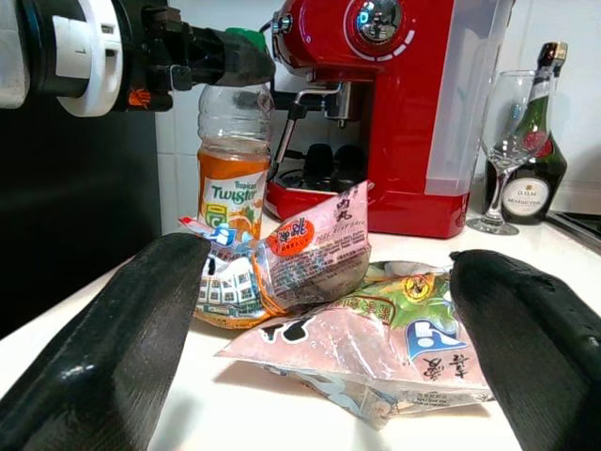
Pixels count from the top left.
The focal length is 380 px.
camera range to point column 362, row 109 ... 489 millimetres.
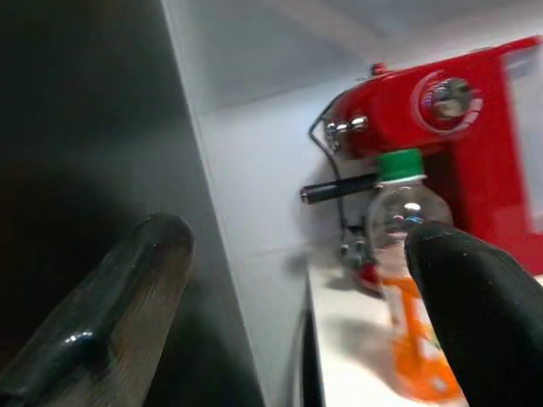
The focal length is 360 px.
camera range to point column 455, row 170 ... 426 millimetres.
